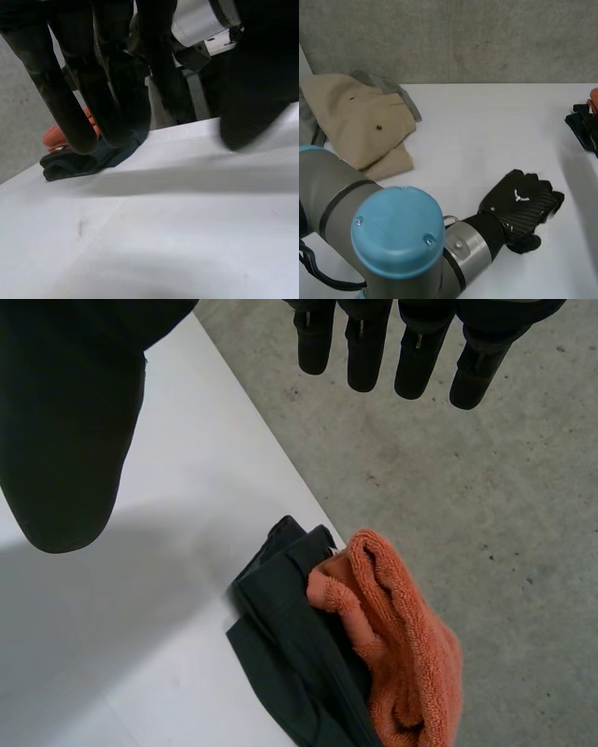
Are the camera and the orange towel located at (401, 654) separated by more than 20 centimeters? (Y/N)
Y

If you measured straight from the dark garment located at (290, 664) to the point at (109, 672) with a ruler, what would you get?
13.5 centimeters

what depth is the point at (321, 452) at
66.9 centimeters

